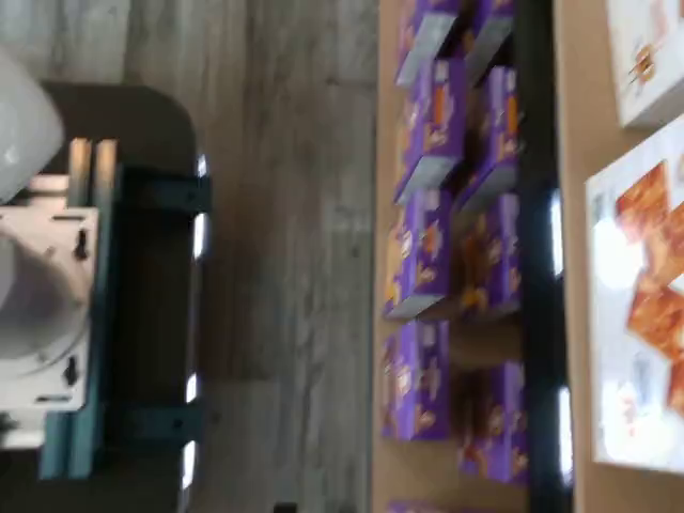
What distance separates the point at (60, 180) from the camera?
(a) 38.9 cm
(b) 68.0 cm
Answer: (b) 68.0 cm
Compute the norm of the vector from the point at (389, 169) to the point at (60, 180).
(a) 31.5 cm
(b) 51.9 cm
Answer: (b) 51.9 cm
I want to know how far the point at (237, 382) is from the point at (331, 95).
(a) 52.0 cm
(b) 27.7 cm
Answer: (a) 52.0 cm
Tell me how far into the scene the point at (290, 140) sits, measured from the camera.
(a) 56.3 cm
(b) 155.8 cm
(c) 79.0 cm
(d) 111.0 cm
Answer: (d) 111.0 cm
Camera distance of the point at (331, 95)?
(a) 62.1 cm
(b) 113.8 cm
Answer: (b) 113.8 cm
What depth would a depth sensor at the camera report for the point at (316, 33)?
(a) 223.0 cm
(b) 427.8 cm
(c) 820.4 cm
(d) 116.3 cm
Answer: (d) 116.3 cm
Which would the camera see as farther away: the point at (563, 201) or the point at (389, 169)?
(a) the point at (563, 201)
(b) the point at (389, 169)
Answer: (b) the point at (389, 169)
